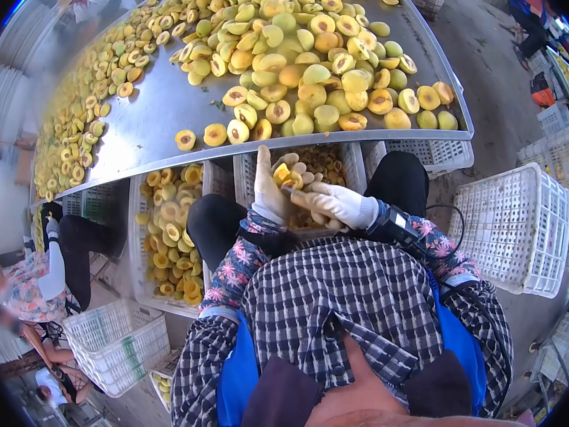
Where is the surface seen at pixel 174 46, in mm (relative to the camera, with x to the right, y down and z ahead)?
(-404, -599, 540)

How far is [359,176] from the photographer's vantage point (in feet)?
1.868

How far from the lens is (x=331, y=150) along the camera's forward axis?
798 mm

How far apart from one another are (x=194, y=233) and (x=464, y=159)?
82.5 cm

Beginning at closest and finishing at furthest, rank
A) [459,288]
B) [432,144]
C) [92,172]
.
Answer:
[459,288]
[92,172]
[432,144]

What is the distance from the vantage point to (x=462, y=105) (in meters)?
0.352

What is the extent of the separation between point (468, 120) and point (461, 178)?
1.655 ft

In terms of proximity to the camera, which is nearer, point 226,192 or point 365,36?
point 365,36

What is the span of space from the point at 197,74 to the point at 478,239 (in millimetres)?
998

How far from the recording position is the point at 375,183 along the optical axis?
473mm

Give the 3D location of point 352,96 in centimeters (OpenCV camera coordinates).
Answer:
(14.5, -24.8, 39.9)

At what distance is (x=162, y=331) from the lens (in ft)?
2.897

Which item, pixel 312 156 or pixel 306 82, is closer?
pixel 306 82

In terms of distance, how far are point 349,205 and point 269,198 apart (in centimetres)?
13.4

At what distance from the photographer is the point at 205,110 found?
0.498 m

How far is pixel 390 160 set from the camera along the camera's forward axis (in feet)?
1.520

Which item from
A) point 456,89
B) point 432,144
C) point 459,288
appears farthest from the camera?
point 432,144

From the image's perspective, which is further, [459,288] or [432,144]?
[432,144]

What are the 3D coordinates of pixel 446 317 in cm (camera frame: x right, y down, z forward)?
(18.6, 12.3, 18.1)

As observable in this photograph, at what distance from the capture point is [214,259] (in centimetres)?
47.9

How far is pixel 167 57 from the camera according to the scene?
536 millimetres

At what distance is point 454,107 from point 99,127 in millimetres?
1176

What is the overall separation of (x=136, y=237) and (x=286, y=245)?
2.084ft
